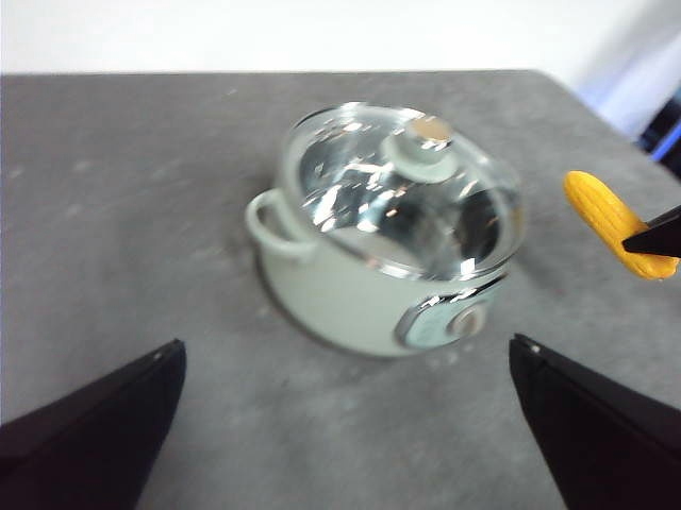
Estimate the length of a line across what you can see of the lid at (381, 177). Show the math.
Real span ≈ 23.1 cm
Endpoints: (300, 121), (503, 260)
Span in the image = √((503 - 300)² + (260 - 121)²) = 246 px
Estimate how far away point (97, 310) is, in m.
0.441
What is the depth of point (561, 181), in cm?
79.6
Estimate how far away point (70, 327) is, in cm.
42.4
